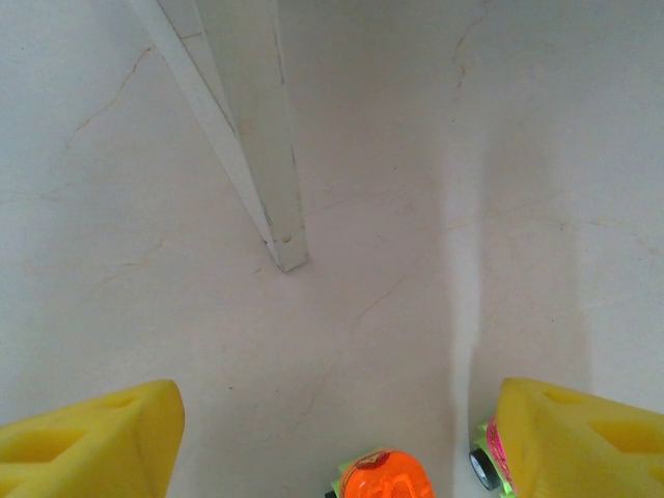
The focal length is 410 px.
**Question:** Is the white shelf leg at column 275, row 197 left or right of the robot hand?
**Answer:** left

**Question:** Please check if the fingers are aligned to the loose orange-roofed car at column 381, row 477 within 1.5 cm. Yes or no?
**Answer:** No.

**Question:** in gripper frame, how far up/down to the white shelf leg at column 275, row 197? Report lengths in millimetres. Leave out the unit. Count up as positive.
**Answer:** 38

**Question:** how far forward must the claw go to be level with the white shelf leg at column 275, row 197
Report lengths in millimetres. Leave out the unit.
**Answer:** 33

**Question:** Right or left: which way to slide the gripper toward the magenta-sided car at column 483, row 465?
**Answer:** right

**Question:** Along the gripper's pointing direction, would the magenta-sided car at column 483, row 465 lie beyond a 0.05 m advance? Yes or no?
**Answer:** No.

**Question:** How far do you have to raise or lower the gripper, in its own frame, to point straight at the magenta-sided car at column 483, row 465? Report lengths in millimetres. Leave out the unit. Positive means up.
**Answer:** -52

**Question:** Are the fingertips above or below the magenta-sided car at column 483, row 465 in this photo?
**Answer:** Above.

